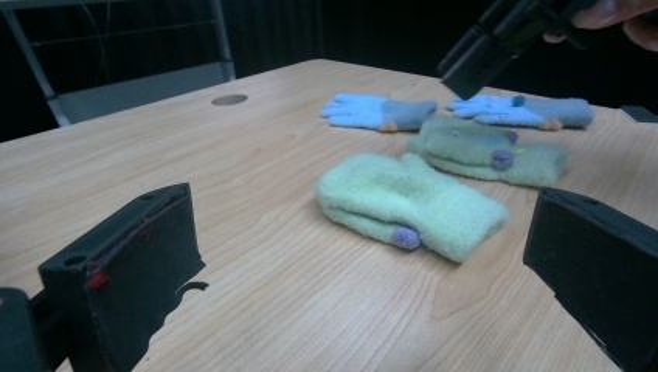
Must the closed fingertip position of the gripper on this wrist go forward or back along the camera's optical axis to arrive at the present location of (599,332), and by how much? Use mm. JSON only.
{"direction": "back", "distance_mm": 47}

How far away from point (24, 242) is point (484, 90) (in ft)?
1.64

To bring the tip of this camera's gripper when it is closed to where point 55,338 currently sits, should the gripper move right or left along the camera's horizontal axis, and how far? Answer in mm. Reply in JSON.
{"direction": "left", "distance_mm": 56}

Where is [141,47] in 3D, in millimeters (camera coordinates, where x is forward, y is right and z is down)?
(1539, -861, -641)

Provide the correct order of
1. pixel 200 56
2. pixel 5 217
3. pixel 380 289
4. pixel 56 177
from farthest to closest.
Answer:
1. pixel 200 56
2. pixel 56 177
3. pixel 5 217
4. pixel 380 289

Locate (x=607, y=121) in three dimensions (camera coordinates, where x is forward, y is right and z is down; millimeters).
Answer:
(345, 288, -67)

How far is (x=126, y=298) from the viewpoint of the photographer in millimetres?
66

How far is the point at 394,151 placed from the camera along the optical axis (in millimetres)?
313

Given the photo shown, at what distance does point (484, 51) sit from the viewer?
0.21m

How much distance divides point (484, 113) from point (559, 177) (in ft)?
0.39

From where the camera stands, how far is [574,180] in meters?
0.26

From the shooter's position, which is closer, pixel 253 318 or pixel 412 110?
pixel 253 318

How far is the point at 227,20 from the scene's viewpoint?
171.0cm

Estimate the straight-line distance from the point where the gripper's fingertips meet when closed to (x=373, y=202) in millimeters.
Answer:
99

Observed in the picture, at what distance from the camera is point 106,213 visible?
25.2 centimetres

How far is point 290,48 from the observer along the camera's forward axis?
76.87 inches

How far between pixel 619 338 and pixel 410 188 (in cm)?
15.7

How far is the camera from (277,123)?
388 mm

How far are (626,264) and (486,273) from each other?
13.1 centimetres

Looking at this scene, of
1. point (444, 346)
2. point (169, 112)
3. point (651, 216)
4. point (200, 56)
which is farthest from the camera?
point (200, 56)

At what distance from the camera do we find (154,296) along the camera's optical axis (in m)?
0.07

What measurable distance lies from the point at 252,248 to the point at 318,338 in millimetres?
77

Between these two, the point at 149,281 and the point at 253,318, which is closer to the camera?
the point at 149,281

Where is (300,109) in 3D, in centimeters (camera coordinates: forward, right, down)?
(42.5, -3.6, -9.7)

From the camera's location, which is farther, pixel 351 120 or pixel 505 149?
pixel 351 120

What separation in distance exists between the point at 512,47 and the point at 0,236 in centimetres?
36.5

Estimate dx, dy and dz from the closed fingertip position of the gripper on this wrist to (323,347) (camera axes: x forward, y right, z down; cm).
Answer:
(3.9, -1.2, 6.6)
